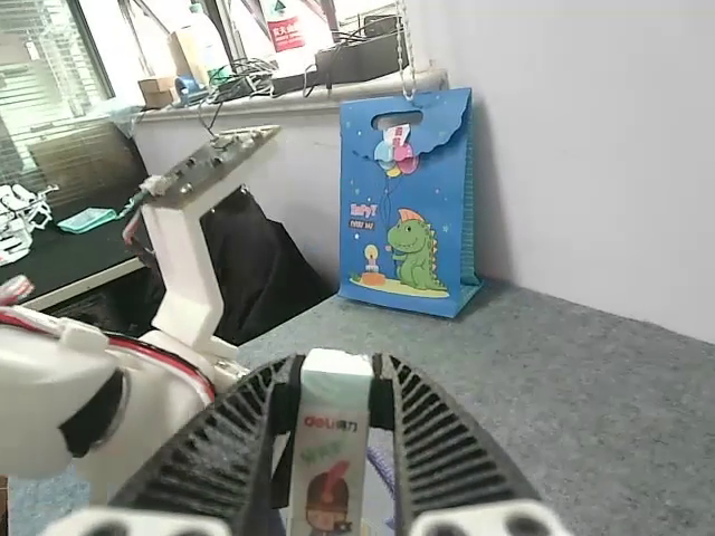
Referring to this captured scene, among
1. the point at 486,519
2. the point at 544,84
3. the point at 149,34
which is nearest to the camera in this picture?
the point at 486,519

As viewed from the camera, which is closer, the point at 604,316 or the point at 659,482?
the point at 659,482

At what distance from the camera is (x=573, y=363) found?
47.7 centimetres

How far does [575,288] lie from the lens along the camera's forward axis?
55.9cm

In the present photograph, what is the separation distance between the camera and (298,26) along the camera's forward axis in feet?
3.29

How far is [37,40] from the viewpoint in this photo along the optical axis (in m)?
1.85

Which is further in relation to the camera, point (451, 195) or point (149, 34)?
point (149, 34)

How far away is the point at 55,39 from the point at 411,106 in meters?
1.84

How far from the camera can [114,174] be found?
203.9 centimetres

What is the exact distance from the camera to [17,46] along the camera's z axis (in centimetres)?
182.7

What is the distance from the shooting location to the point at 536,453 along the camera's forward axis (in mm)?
403

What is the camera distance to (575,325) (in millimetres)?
521

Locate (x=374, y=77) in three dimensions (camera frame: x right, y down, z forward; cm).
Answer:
(3.3, -26.1, 71.1)

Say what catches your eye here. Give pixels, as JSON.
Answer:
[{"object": "cartoon label", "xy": [326, 446]}]

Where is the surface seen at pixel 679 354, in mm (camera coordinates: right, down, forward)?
(291, 80, 450)

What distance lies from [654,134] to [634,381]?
0.21 meters

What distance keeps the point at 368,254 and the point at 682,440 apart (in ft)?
1.31

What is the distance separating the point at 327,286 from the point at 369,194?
0.31m
